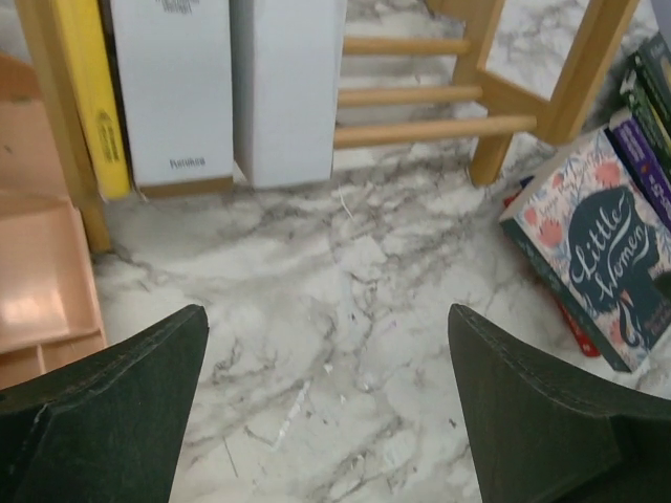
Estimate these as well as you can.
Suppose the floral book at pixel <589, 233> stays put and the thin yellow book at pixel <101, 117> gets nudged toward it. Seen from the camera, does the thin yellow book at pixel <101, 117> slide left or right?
right

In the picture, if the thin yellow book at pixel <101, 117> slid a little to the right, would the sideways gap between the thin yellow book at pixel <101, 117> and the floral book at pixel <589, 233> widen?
no

